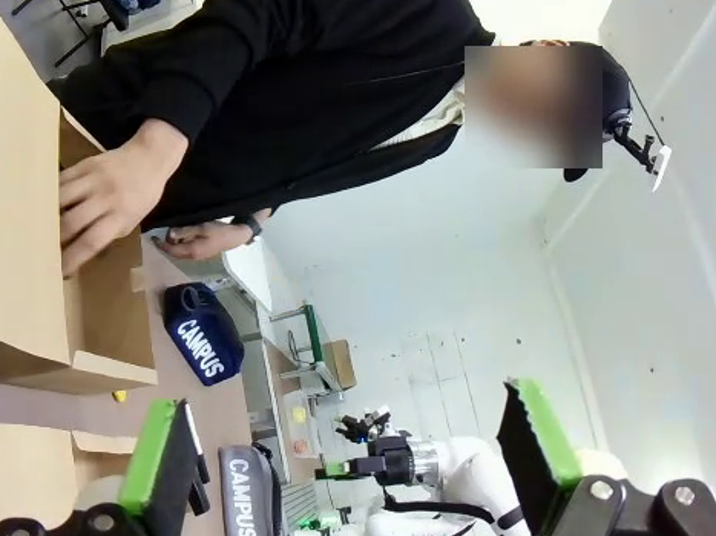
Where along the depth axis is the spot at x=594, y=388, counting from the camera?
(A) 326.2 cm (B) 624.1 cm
(A)
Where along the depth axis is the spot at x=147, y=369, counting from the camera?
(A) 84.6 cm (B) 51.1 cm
(B)
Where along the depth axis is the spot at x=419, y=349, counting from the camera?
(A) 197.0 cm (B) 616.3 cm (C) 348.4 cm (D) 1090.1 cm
(C)
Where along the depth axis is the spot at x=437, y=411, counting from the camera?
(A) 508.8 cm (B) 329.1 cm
(B)
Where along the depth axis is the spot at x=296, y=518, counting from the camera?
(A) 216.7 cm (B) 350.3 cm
(A)
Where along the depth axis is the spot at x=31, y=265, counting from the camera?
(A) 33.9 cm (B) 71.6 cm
(A)
